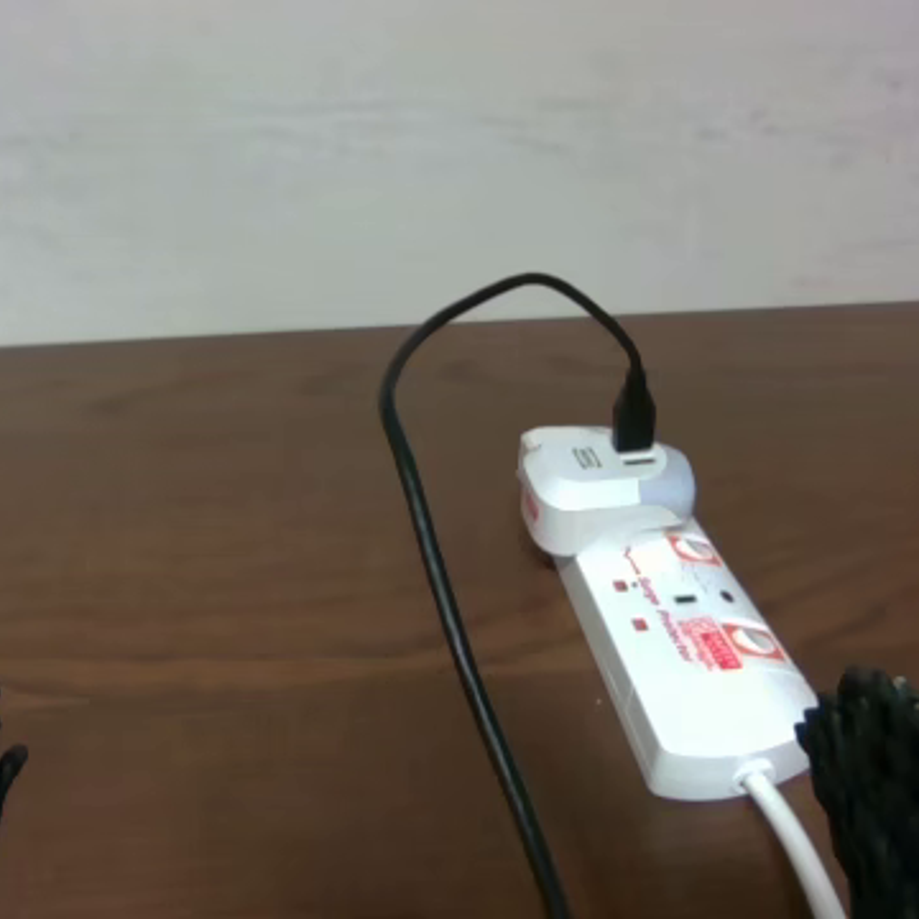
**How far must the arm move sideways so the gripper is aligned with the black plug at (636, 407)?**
right: 4.1 in

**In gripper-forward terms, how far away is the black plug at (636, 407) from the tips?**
10.0 in

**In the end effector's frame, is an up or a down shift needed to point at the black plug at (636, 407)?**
down

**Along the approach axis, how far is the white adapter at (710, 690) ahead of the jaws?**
5.9 in

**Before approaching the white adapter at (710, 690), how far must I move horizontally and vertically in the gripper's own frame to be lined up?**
right: 4.3 in and down: 4.6 in

